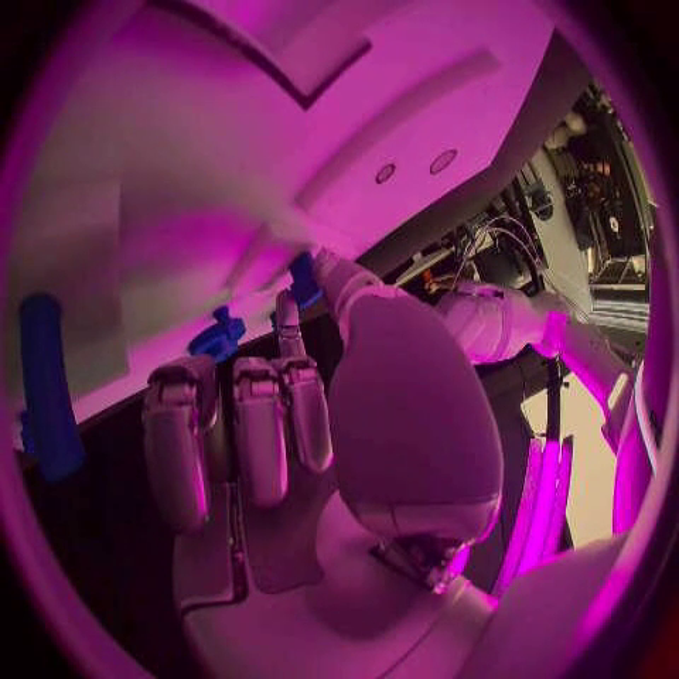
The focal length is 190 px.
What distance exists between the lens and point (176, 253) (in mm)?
63

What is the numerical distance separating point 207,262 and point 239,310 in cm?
9.0

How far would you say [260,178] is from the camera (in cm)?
6.0

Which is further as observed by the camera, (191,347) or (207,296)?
(191,347)

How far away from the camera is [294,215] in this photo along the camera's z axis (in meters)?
0.092

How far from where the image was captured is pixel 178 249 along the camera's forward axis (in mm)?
62

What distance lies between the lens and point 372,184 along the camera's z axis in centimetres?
9.3

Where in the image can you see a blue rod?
(51, 382)

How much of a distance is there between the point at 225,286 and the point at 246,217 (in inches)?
2.14

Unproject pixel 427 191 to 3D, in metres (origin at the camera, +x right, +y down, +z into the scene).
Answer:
(0.083, -0.105, 0.140)

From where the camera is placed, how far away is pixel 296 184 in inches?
2.93

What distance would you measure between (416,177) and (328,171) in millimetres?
72

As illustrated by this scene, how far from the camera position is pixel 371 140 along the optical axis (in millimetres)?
65

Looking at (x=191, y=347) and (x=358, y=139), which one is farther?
(x=191, y=347)

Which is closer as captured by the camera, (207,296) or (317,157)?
(317,157)

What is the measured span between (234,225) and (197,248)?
0.019 m

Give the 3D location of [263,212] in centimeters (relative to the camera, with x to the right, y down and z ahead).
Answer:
(-3.3, -4.7, 7.9)

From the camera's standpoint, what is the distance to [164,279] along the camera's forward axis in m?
0.069
